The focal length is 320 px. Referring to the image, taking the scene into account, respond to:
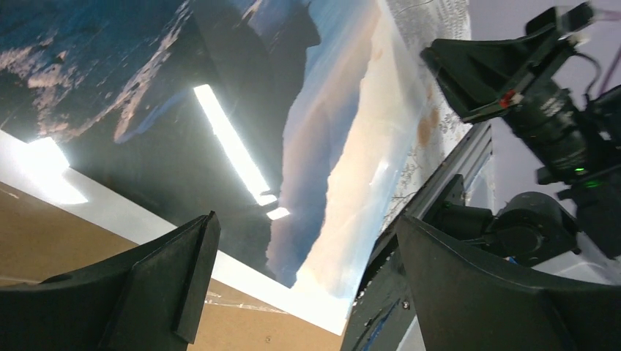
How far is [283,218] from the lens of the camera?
0.750 ft

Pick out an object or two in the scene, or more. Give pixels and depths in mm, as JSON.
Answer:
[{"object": "board", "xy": [44, 241], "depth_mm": 129}]

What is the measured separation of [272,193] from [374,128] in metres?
0.14

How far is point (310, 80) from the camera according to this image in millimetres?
240

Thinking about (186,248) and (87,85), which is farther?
(87,85)

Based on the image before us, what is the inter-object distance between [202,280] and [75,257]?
6.1 centimetres

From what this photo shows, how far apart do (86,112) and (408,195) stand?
335 millimetres

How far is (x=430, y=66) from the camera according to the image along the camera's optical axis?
0.32 metres

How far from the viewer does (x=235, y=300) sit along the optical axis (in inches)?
7.95

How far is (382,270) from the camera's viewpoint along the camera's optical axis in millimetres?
347

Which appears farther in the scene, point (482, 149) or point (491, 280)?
point (482, 149)

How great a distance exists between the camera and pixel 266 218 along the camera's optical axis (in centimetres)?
21.7

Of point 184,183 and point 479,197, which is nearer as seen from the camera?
point 184,183

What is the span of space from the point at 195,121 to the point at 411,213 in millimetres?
305

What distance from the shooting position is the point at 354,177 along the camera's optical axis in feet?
0.96

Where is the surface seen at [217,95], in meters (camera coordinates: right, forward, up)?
(-0.055, 0.184, 0.049)

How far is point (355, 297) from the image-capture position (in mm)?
313

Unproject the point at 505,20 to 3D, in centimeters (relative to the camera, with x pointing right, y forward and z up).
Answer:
(33.8, 54.3, 27.6)
